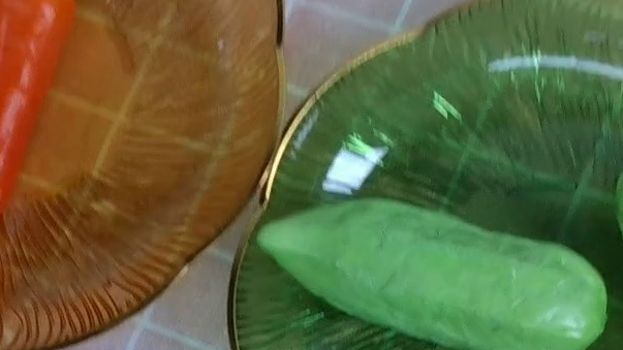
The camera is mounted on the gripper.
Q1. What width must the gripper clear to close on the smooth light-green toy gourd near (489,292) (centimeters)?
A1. 4.7 cm

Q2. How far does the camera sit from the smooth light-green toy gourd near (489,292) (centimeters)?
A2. 33.4 cm

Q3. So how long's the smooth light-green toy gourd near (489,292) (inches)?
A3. 5.1 in

